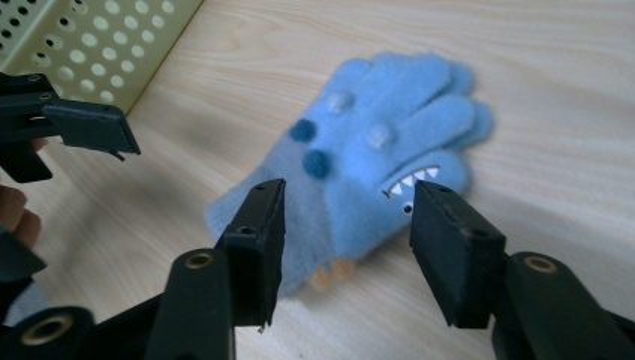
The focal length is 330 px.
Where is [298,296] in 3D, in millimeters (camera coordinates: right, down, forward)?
(-9, 55, 155)

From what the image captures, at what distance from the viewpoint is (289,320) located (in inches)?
6.01

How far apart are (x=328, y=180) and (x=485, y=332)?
8.6 centimetres

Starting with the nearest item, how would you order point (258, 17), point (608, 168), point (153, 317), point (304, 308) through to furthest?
point (153, 317) < point (608, 168) < point (304, 308) < point (258, 17)

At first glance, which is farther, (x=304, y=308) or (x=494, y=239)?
(x=304, y=308)

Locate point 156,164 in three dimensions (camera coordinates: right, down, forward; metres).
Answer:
(-0.120, -0.012, 0.242)

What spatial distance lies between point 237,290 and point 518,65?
0.15m

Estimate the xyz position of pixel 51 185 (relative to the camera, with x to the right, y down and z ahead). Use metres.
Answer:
(-0.252, 0.005, 0.307)

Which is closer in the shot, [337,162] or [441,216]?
[441,216]

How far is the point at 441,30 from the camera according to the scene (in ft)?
0.56

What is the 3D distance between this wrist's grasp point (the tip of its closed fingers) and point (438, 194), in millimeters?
33

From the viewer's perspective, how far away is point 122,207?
244 mm

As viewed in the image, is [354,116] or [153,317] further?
[354,116]

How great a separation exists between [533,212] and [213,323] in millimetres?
123

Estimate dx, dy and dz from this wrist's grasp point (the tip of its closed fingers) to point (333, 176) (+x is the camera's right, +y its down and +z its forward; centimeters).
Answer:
(-0.1, -0.8, 4.0)

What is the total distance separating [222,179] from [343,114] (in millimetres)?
90

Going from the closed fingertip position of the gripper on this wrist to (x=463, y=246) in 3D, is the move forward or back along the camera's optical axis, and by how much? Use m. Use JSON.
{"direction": "back", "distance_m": 0.041}

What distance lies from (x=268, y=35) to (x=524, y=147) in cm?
18.1

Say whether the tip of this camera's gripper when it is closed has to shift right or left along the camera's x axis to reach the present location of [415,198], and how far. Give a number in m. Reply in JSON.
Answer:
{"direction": "right", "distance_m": 0.022}

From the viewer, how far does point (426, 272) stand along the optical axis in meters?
0.09

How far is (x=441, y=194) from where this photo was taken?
0.09m

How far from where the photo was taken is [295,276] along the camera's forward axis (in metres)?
0.14

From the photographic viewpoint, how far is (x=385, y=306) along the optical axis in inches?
5.34

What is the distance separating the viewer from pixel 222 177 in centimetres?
20.5

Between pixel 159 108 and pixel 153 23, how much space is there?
0.07 meters

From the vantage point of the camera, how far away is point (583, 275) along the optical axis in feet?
0.36

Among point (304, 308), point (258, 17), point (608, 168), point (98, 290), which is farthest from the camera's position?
point (258, 17)
